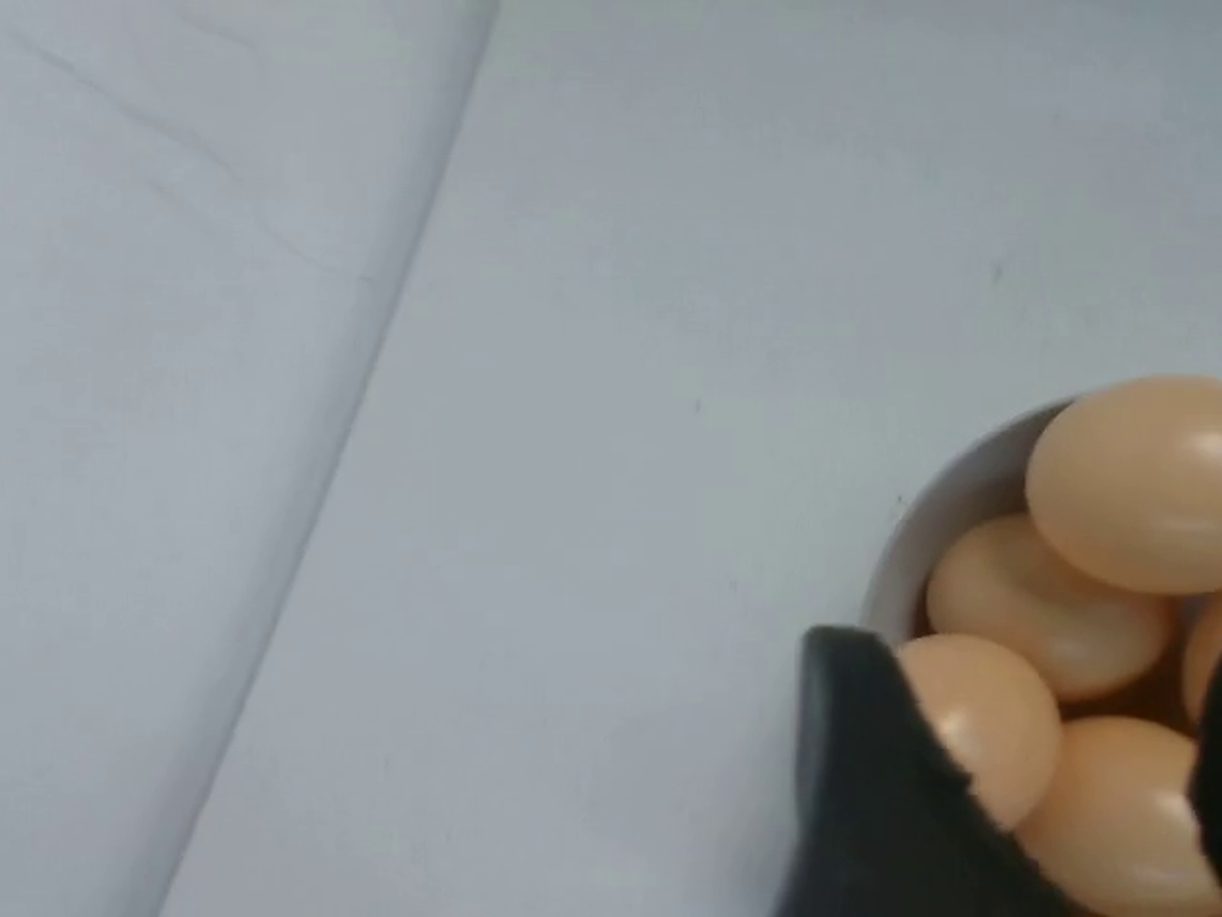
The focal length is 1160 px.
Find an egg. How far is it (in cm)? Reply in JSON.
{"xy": [1127, 467], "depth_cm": 23.3}
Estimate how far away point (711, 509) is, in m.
0.377
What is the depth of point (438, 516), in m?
0.445
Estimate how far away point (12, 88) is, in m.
0.325
